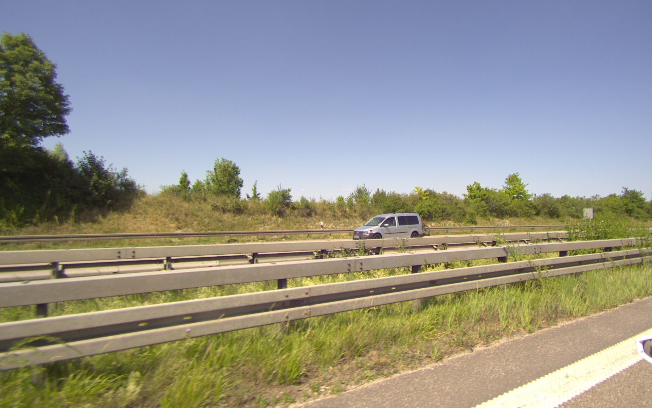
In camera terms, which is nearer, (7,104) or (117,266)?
(117,266)

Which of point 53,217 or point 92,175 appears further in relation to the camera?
point 92,175

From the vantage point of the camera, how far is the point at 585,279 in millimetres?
5717

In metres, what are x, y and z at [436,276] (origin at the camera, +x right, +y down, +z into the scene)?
(1.44, 0.90, 4.45)

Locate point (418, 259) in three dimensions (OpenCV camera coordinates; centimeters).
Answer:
(123, 69, 456)

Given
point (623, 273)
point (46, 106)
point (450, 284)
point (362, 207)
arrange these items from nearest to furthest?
1. point (450, 284)
2. point (623, 273)
3. point (46, 106)
4. point (362, 207)

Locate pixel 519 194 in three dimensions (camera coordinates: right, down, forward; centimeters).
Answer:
(3243, -199, 5683)

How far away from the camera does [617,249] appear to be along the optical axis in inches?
272

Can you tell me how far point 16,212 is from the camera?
19909 millimetres

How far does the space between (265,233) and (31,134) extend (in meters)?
16.1

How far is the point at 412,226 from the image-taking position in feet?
68.8

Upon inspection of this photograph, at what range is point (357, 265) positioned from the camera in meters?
4.05

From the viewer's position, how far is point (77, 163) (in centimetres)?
2564

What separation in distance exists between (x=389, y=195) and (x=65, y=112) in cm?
3253

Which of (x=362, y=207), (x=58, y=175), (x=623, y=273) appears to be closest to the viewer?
(x=623, y=273)

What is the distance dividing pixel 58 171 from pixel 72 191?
2378 mm

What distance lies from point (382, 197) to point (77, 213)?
30.3 m

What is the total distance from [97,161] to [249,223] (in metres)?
12.1

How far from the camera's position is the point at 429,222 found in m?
21.7

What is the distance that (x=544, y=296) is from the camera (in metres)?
4.91

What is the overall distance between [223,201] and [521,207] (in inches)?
1895

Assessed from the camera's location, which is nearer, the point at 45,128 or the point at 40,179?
the point at 45,128

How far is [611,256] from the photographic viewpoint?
23.2 feet
